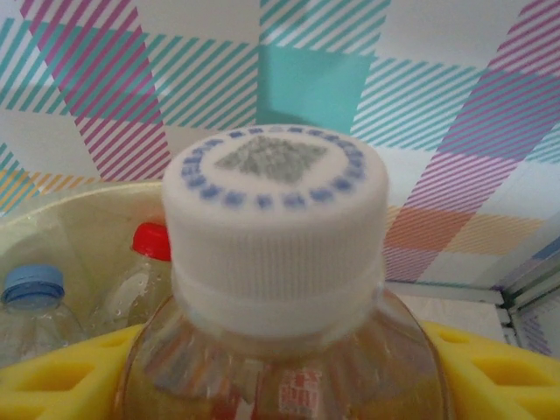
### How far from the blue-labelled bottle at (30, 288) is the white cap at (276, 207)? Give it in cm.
22.0

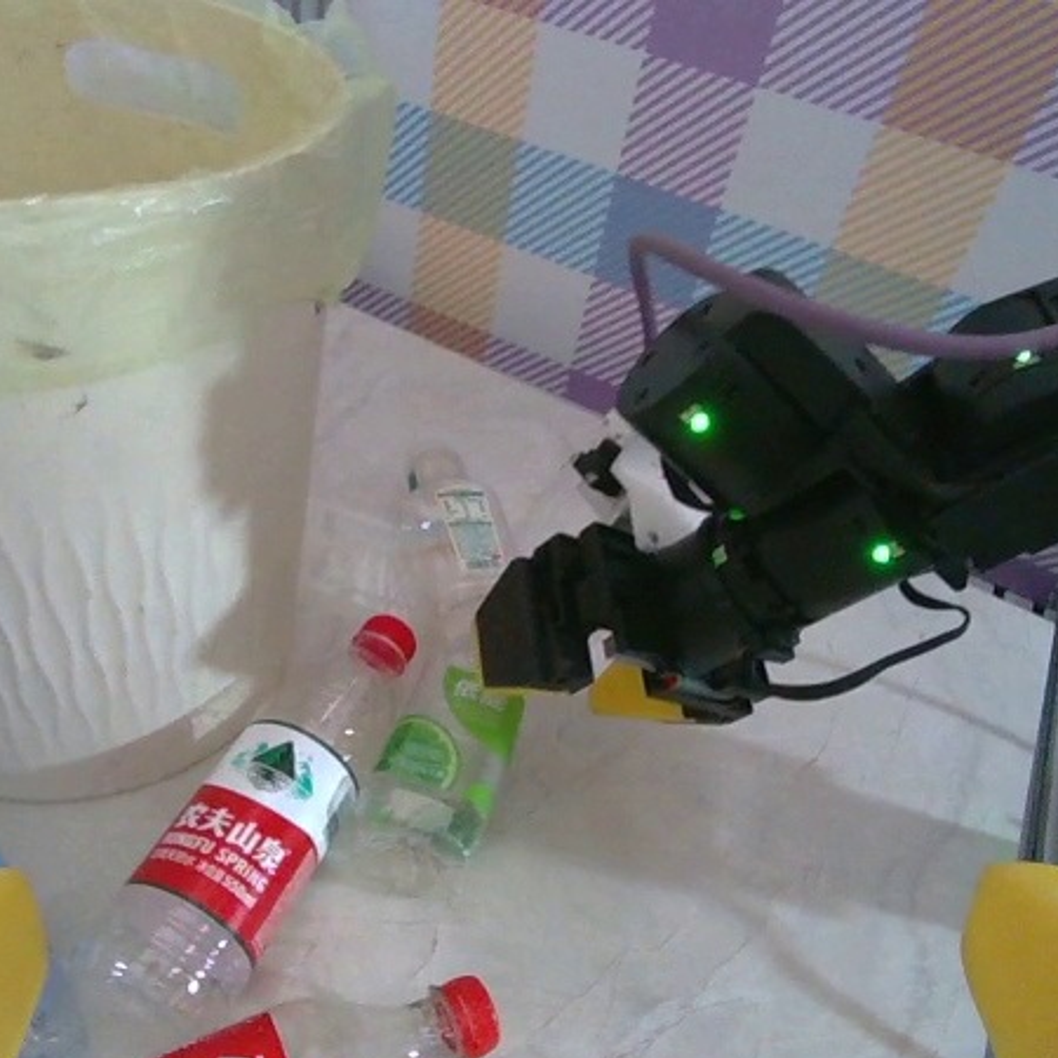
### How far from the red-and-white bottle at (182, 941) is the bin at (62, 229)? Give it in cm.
25.8

